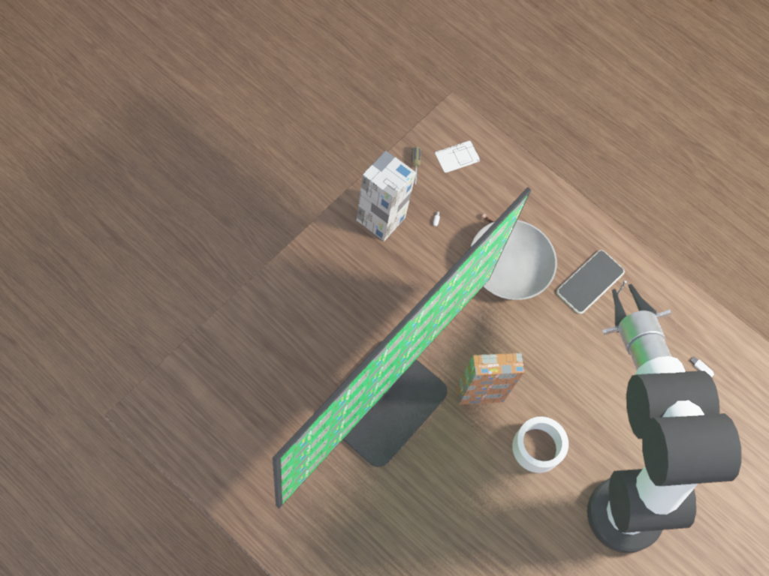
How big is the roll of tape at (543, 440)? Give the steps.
Physical size ~ 10.8 cm
Opposite edges: (520, 464), (560, 425)
Size in the image = sqrt((560 - 520)**2 + (464 - 425)**2) = 56 px
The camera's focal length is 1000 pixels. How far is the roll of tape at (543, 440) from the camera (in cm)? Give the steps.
Depth = focal length * physical size / size in the image = 1000 * 10.8 / 56 = 192.9 cm
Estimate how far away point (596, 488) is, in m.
1.897
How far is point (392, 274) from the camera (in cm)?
206.0
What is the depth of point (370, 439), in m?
1.912
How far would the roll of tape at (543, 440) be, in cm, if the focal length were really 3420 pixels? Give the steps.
Depth = focal length * physical size / size in the image = 3420 * 10.8 / 56 = 659.6 cm
